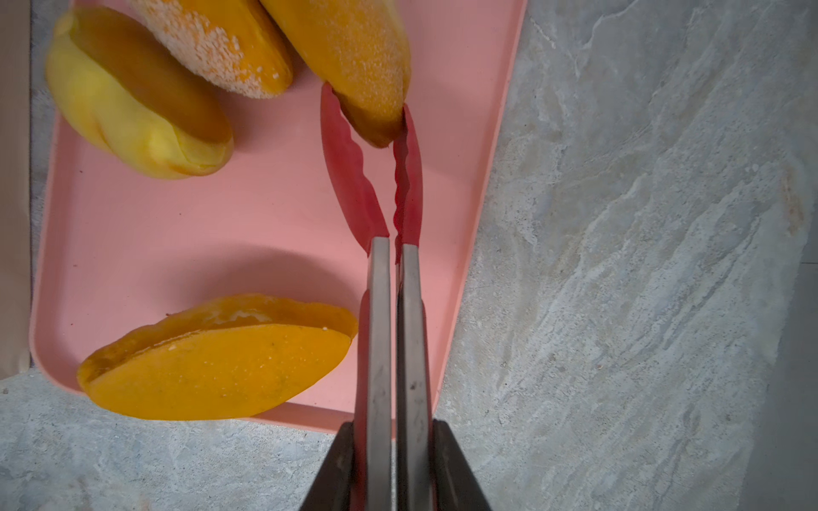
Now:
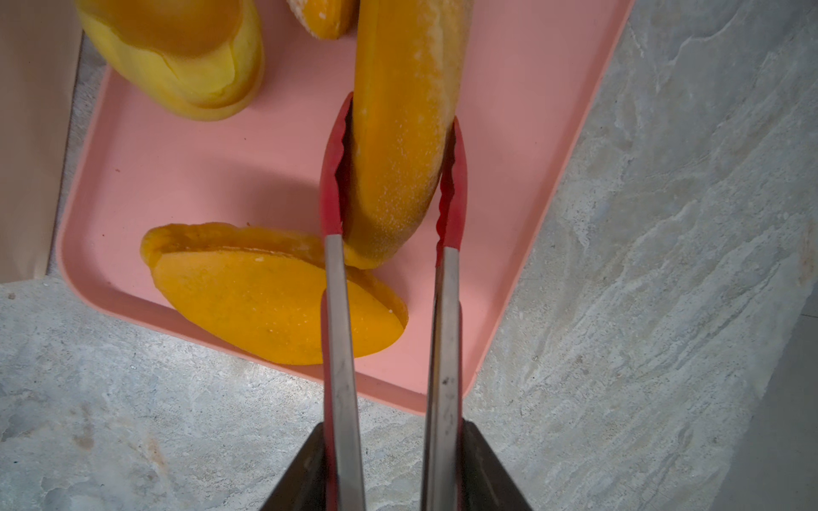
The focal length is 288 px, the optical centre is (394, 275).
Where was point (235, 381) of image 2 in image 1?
[210, 435]
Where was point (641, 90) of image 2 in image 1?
[560, 79]
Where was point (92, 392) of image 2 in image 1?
[85, 465]
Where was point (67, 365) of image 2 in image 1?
[60, 443]
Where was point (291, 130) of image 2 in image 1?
[219, 197]
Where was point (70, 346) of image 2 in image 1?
[60, 426]
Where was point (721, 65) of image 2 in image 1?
[642, 35]
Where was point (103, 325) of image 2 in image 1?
[85, 403]
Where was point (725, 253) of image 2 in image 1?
[692, 219]
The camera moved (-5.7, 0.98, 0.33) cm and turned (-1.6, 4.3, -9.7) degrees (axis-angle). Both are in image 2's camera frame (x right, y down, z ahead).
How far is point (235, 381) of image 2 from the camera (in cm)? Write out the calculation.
Match in image 1: (210, 435)
Lens distortion: small, but non-square pixels can throw off triangulation
Depth: about 19.9 cm
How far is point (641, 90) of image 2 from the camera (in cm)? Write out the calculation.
Match in image 1: (560, 79)
Lens distortion: small, but non-square pixels can throw off triangulation
Depth: about 21.8 cm
